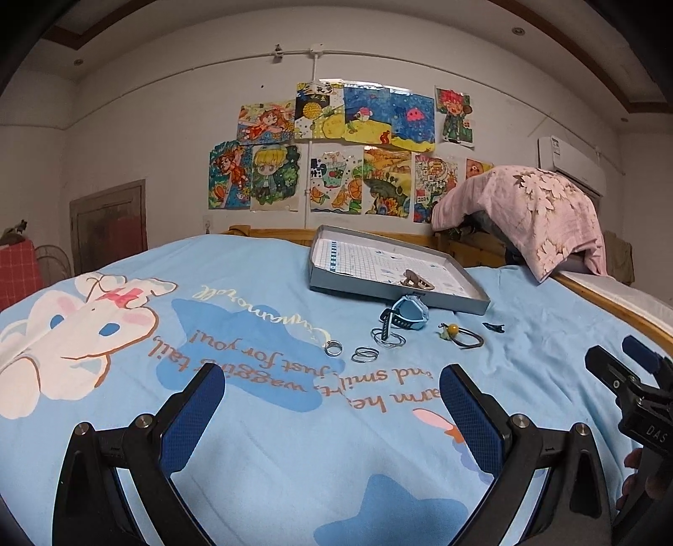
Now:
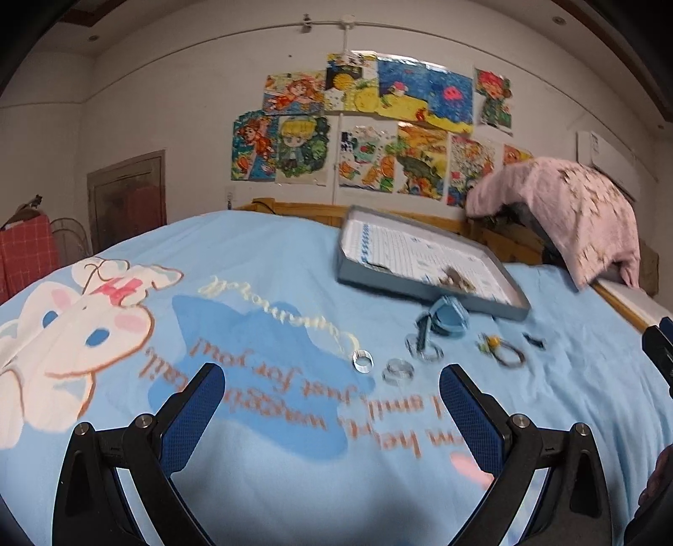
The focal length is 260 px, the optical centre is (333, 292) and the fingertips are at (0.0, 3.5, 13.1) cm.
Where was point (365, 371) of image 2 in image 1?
[336, 355]
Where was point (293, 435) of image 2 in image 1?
[278, 395]
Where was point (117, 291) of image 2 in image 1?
[121, 297]
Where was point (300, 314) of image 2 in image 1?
[279, 314]
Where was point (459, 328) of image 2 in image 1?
[419, 320]
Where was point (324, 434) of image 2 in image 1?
[303, 395]
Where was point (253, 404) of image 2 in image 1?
[244, 374]
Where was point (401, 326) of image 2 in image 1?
[367, 321]
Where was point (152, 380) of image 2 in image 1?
[159, 360]
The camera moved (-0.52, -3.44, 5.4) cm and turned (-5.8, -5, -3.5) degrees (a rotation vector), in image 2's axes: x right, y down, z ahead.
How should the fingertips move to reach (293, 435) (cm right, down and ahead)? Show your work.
Match in image 1: (278, 395)
Lens distortion: too large to triangulate
Estimated depth ≈ 15.3 cm
Right of the camera ≈ -2.6 cm
Down from the camera ≈ 9.5 cm
From the fingertips = (right, down, depth) - fingertips = (-2.6, 9.5, 15.3) - (0.0, 3.5, 13.1) = (-2.6, 6.0, 2.2) cm
Between the fingers? no
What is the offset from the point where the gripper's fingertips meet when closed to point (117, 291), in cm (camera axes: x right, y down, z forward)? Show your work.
Match in image 1: (121, 297)
Lens distortion: large, but it has little effect on this depth
With the camera's turn undone = (121, 297) rotated by (5.8, 5, 3.5) degrees = (156, 260)
Disparity in x = 156 - 117 = 39 px
Pixels from centre = 156 - 333 = -177 px
Depth = (focal length · move right - pixels from centre · move ahead) / disparity = (260 · (-0.52) - (-177) · 5.4) / 39 = (-135.2 - (-955.8)) / 39 = 820.6 / 39 = 21.0 cm
Right of the camera ≈ -23.4 cm
Down from the camera ≈ -0.2 cm
From the fingertips = (right, down, depth) - fingertips = (-23.4, -0.2, 21.0) - (0.0, 3.5, 13.1) = (-23.4, -3.7, 7.9) cm
Between the fingers? no
